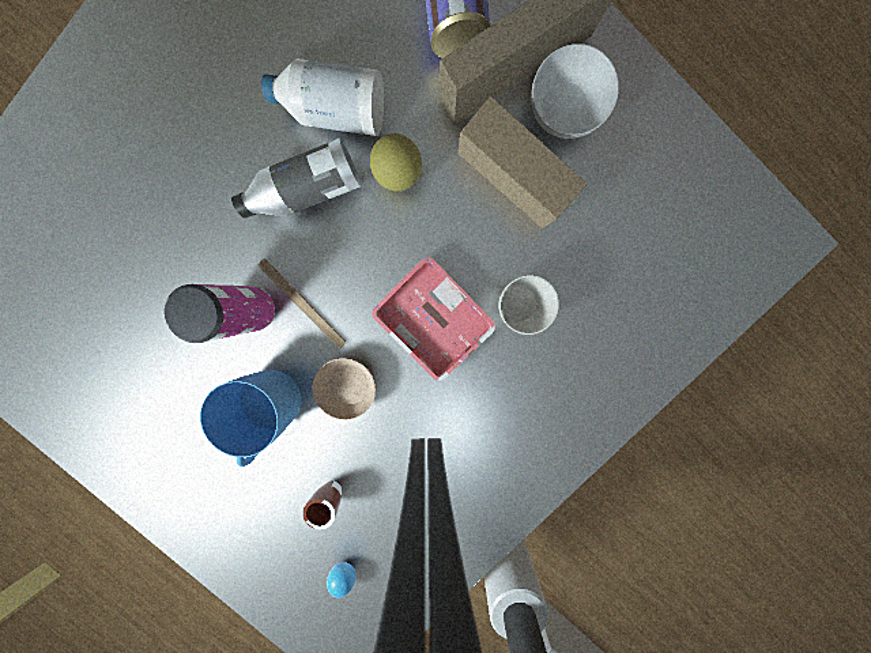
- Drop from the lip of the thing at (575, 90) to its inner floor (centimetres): 3.5
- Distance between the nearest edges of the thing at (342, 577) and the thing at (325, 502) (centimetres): 9.1
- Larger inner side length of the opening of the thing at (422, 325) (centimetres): 12.7
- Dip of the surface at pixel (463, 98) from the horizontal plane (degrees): 90
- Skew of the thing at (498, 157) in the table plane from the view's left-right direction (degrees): 40
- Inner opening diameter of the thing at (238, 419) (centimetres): 9.7
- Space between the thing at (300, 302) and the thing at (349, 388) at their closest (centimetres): 2.0
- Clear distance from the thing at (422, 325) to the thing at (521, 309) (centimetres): 1.3
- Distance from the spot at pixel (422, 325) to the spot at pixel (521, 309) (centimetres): 14.5
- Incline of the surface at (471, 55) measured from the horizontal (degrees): 0
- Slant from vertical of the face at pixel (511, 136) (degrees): 90
